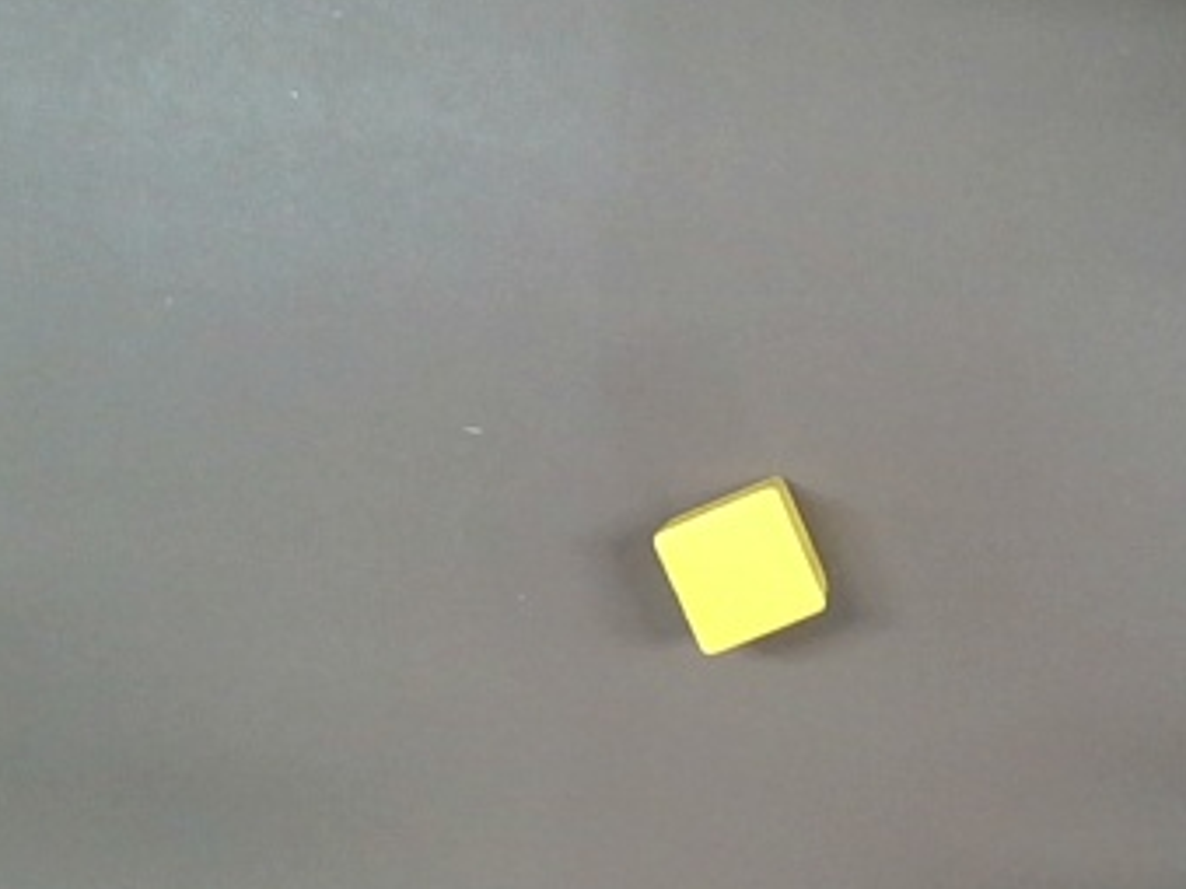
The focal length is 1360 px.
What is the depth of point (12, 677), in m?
0.57
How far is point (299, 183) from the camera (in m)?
0.52
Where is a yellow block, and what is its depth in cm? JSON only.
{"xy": [739, 558], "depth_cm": 49.3}
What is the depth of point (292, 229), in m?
0.53
